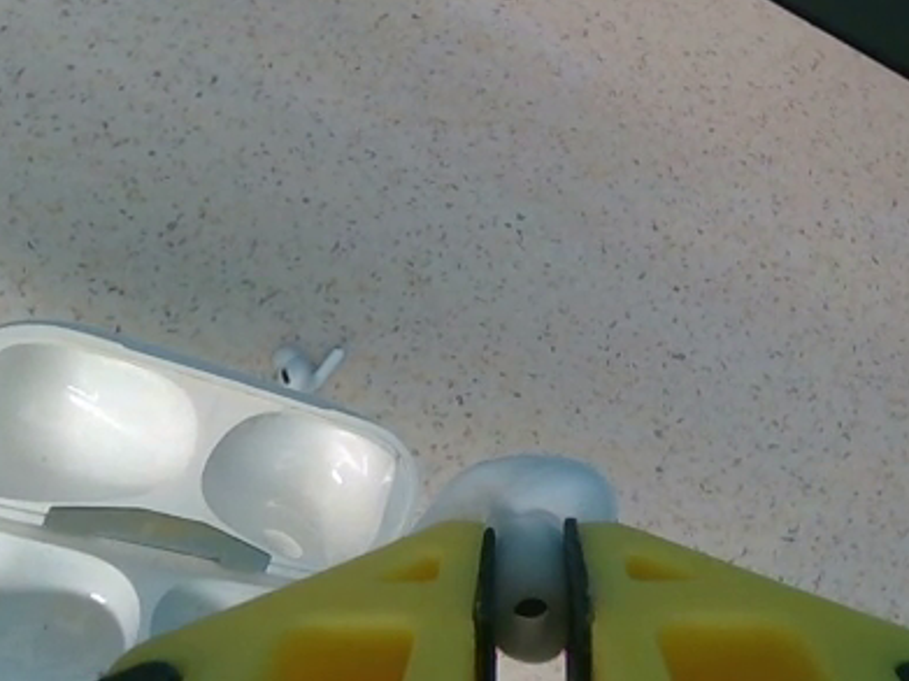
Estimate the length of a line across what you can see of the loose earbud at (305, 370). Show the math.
Actual size ≈ 2.6 cm
Opposite edges: (275, 370), (335, 370)
Size in pixels = 335 - 275 = 60 px
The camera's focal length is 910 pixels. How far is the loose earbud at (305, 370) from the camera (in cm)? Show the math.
Depth = focal length * actual size / size in pixels = 910 * 2.6 / 60 = 39.4 cm
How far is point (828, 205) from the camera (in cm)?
55.3
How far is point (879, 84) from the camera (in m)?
0.62
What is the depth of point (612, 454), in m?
0.43
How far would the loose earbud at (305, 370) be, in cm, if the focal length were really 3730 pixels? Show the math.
Depth = focal length * actual size / size in pixels = 3730 * 2.6 / 60 = 161.6 cm
